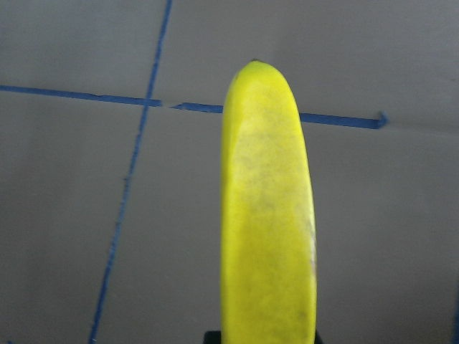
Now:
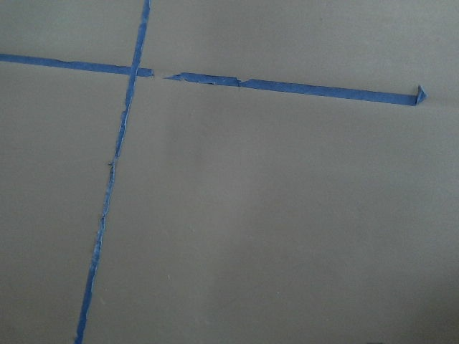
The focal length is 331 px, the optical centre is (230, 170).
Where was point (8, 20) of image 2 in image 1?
[59, 64]
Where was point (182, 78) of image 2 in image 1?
[183, 107]
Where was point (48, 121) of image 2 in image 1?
[82, 144]
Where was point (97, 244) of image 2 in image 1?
[112, 246]
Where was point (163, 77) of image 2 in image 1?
[168, 106]
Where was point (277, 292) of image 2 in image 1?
hidden
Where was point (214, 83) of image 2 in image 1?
[207, 111]
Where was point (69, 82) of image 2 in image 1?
[99, 112]
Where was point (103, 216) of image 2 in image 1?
[119, 223]
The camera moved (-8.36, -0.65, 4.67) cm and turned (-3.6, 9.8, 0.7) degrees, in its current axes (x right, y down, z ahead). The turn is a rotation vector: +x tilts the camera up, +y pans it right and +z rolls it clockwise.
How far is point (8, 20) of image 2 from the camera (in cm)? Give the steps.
Match in image 1: (59, 64)
Lens distortion: small
Without the rotation = (59, 64) rotated by (3.6, -9.8, -0.7) degrees = (-28, 29)
Shift in x = -28 - 8 = -36 px
Pixels from centre = -28 - 230 = -258 px
Depth = (focal length * move right - pixels from centre * move ahead) / shift = (331 * (-8.36) - (-258) * 4.67) / (-36) = (-2767.16 - (-1204.86)) / (-36) = -1562.3 / (-36) = 43.4 cm
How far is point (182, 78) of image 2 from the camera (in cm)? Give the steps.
Match in image 1: (183, 107)
Lens distortion: small
Without the rotation = (183, 107) rotated by (3.6, -9.8, -0.7) degrees = (121, 83)
Shift in x = 121 - 182 = -61 px
Pixels from centre = 121 - 230 = -109 px
Depth = (focal length * move right - pixels from centre * move ahead) / shift = (331 * (-8.36) - (-109) * 4.67) / (-61) = (-2767.16 - (-509.03)) / (-61) = -2258.13 / (-61) = 37.0 cm
